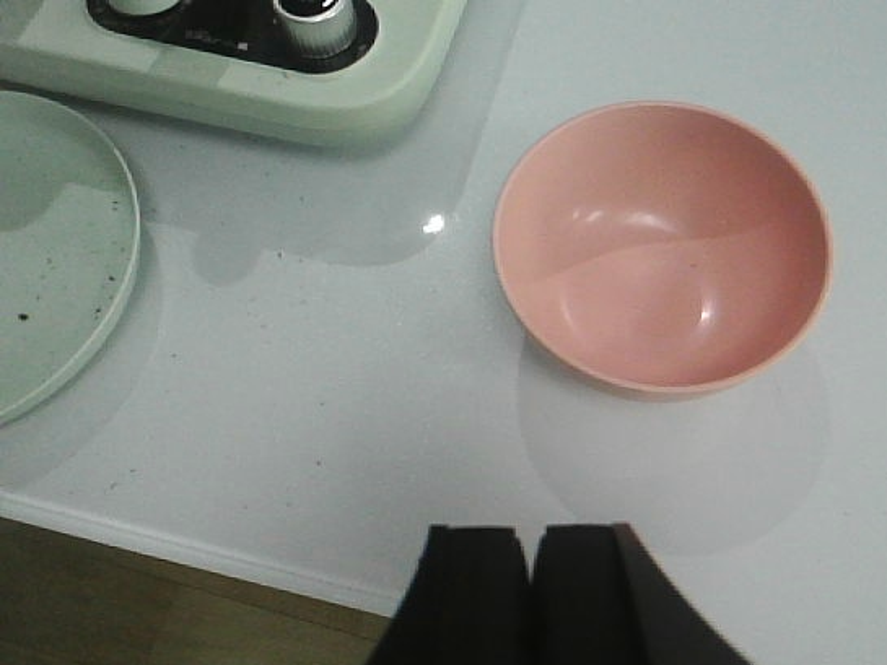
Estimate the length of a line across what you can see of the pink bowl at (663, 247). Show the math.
True size ≈ 13.2 cm
Opposite edges: (493, 248), (829, 248)
Size in the image = 829 - 493 = 336 px
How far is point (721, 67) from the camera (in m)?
0.428
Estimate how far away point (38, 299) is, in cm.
36.7
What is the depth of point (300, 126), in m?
0.356
